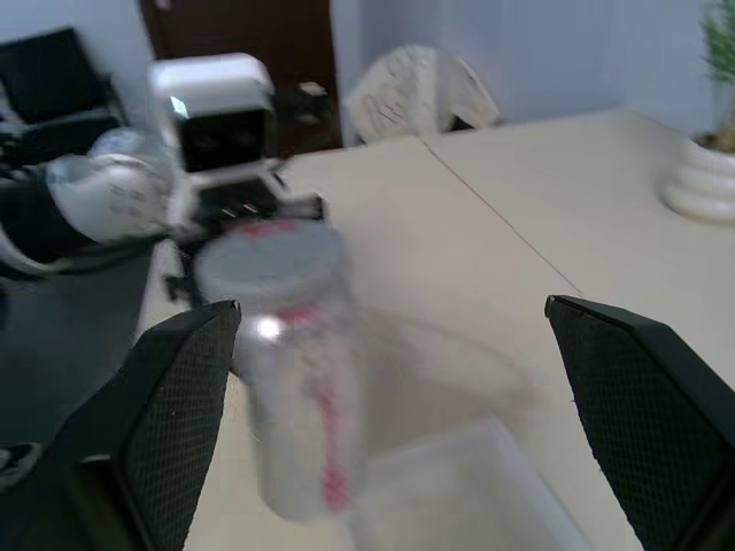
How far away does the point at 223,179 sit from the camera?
0.730 ft

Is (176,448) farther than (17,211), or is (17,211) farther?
(17,211)

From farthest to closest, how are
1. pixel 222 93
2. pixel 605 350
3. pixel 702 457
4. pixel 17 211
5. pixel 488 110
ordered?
pixel 488 110 > pixel 17 211 > pixel 222 93 > pixel 605 350 > pixel 702 457

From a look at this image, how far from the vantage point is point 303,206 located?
0.760 feet

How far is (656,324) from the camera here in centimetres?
7.6

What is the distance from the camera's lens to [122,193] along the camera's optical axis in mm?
270

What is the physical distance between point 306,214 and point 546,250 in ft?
1.085

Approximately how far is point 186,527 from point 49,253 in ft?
0.943

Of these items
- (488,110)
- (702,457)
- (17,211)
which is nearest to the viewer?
(702,457)

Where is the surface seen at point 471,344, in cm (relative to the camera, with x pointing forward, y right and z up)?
(37.0, 9.0, -5.8)

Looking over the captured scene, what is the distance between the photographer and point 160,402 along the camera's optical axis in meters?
0.063

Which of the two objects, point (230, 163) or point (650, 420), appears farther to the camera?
point (230, 163)

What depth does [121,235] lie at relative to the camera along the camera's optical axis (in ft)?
0.951

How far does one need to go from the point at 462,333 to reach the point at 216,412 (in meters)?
0.317

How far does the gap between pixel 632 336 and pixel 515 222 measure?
1.553 ft

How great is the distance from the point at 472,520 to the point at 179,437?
0.787 feet

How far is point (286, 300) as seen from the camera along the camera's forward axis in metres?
0.137

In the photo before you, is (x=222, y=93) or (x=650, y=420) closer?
(x=650, y=420)

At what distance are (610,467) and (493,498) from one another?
0.705ft

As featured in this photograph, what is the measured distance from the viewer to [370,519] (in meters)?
0.264

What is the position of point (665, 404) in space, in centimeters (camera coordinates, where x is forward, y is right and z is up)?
(6.5, 4.4, -1.9)

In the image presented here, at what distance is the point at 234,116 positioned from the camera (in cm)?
19.2

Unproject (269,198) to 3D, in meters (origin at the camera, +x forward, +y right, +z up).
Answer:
(0.218, -0.044, 0.037)
